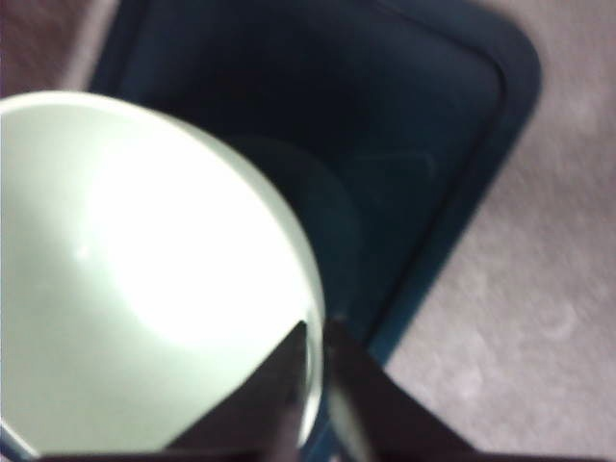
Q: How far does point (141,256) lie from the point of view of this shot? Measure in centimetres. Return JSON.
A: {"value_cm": 16.6}
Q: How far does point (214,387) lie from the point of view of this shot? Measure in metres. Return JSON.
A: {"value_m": 0.160}
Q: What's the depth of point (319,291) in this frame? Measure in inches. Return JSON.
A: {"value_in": 5.0}
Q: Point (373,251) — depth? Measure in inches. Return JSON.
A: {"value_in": 6.7}
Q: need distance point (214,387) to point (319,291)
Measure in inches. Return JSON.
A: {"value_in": 2.5}
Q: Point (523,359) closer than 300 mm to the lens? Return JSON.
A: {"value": true}
